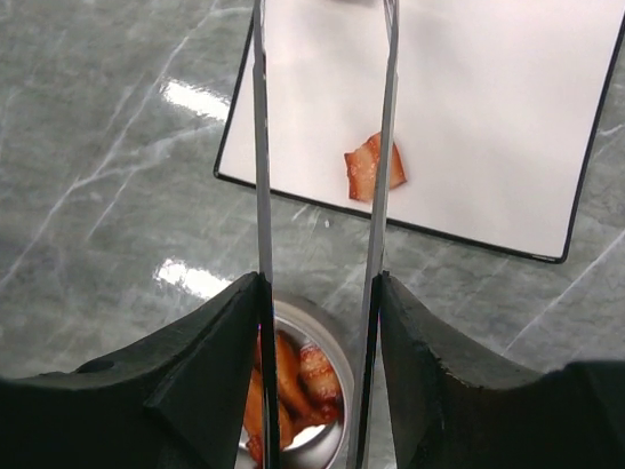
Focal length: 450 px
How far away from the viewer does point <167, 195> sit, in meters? 0.302 meters
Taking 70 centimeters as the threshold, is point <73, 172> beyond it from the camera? No
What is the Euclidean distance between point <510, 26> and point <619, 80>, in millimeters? 78 millimeters
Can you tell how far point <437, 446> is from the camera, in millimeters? 64 millimeters
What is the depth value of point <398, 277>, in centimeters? 28.6 centimeters
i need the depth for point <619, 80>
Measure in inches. 10.4 inches
